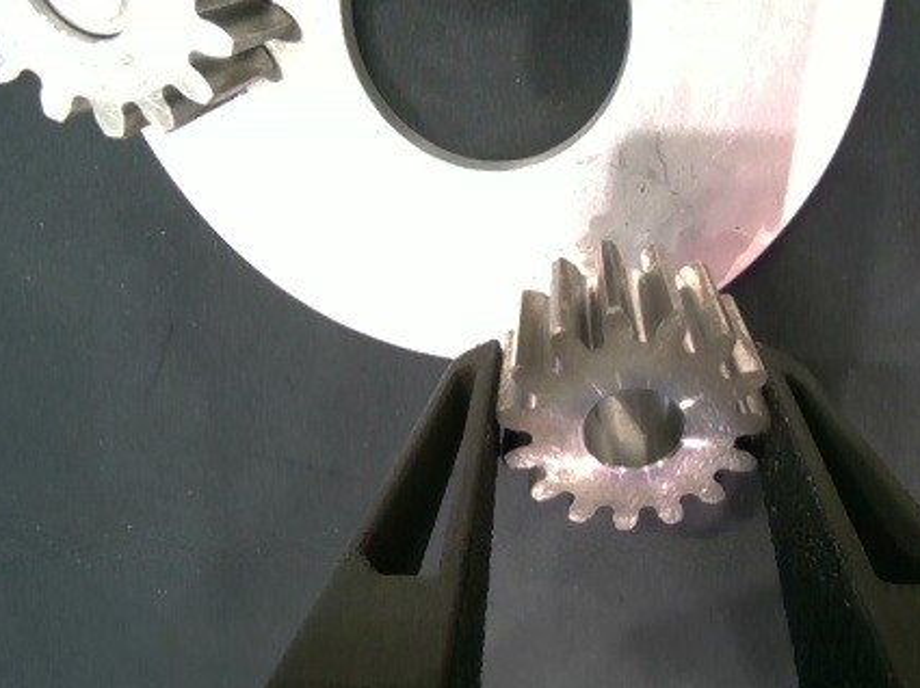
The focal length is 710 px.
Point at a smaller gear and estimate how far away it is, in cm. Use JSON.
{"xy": [628, 412], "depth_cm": 10.9}
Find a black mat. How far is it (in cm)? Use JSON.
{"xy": [48, 477], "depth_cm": 18.8}
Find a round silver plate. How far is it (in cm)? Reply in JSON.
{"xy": [306, 239], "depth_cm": 14.7}
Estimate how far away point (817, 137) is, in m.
0.14
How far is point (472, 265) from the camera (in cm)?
15.0
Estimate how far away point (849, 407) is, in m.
0.18
